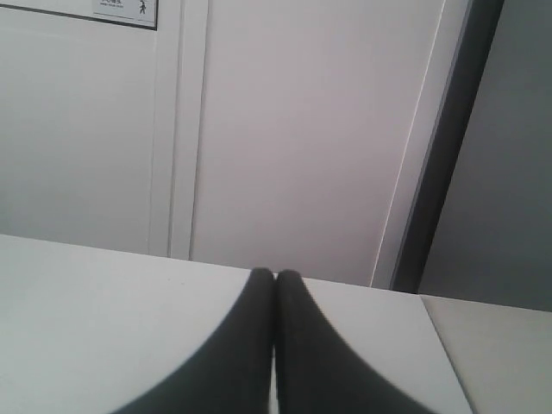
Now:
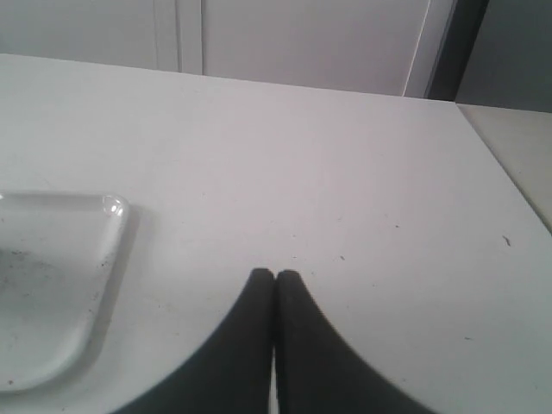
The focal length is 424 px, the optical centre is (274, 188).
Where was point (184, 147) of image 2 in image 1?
[163, 362]
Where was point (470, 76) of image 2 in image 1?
[437, 245]
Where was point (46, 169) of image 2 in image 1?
[32, 395]
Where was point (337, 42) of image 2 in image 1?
[316, 207]
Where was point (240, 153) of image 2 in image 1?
hidden
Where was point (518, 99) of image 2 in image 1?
[482, 270]
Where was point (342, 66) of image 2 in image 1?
[321, 227]
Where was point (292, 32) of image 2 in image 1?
[276, 196]
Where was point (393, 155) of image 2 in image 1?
hidden
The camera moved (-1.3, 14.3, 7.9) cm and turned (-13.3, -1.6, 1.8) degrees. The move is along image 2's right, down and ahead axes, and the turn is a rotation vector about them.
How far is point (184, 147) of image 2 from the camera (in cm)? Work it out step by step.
Same point in image 1: (163, 362)
Lens distortion: small
Without the rotation = (163, 362) rotated by (13.3, 1.6, -1.8) degrees = (186, 257)
Shift in y = 257 - 147 = 110 px
Pixels from centre = 257 - 188 = 69 px
Depth = (focal length * move down - pixels from centre * move ahead) / shift = (424 * 14.3 - 69 * 7.9) / 110 = (6063.2 - 545.1) / 110 = 5518.1 / 110 = 50.2 cm
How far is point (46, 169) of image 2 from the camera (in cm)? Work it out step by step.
Same point in image 1: (32, 395)
Lens distortion: small
Without the rotation = (32, 395) rotated by (13.3, 1.6, -1.8) degrees = (70, 288)
Shift in y = 288 - 169 = 119 px
Pixels from centre = 288 - 188 = 100 px
Depth = (focal length * move down - pixels from centre * move ahead) / shift = (424 * 14.3 - 100 * 7.9) / 119 = (6063.2 - 790) / 119 = 5273.2 / 119 = 44.3 cm
